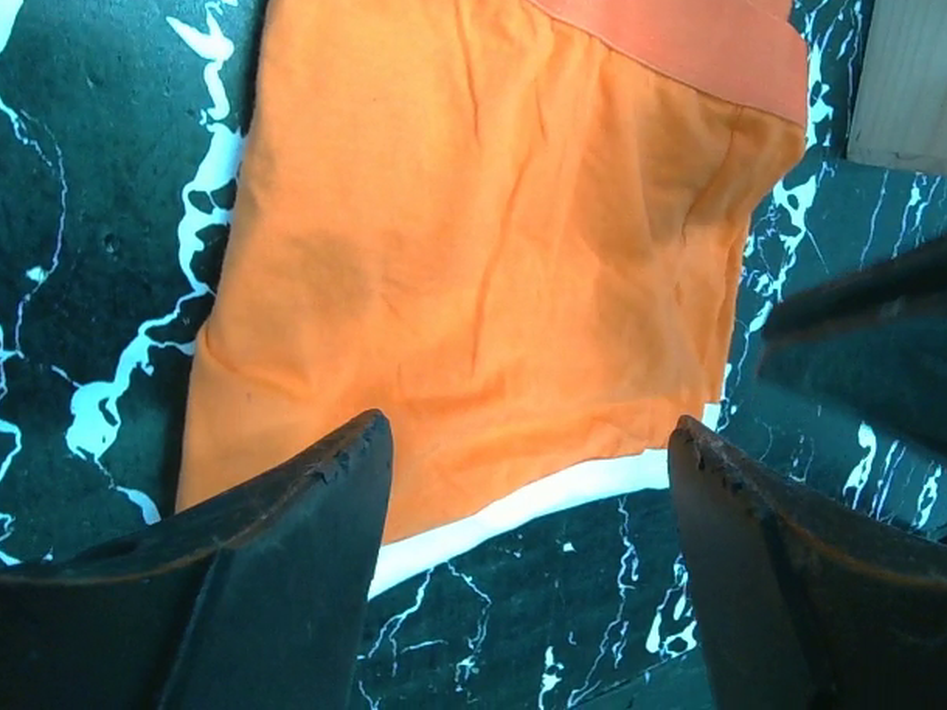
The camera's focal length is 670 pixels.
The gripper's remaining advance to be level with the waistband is 11.7 centimeters.
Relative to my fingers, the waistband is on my right.
